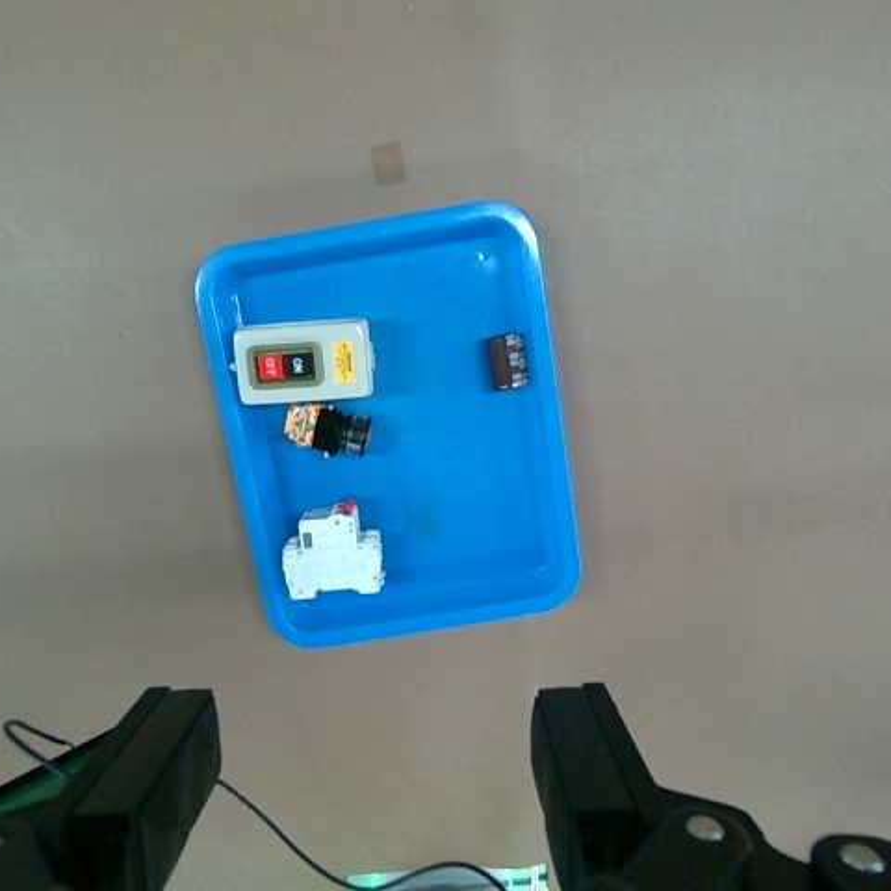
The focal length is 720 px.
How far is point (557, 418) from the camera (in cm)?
56.6
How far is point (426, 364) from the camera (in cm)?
58.3
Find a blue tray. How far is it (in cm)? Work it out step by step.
Pixel: (463, 487)
Endpoints: (358, 222), (426, 629)
Size in the image = √((426 - 358)² + (629 - 222)²) = 413 px
True size ≈ 33.0 cm
Distance = focal length · true size / size in the image = 720 · 33.0 / 413 = 57.5 cm
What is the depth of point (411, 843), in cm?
67.9
